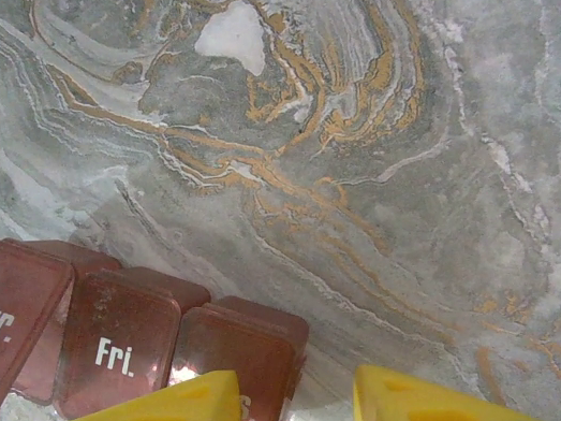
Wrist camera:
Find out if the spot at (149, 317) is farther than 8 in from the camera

no

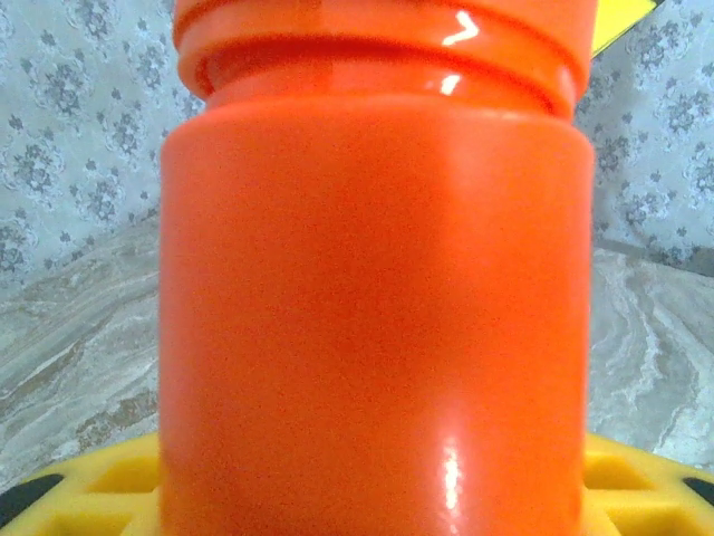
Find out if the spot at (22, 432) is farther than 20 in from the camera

no

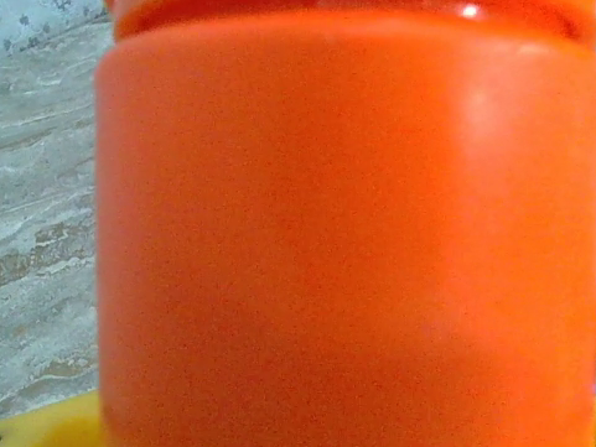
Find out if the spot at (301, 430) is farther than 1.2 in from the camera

yes

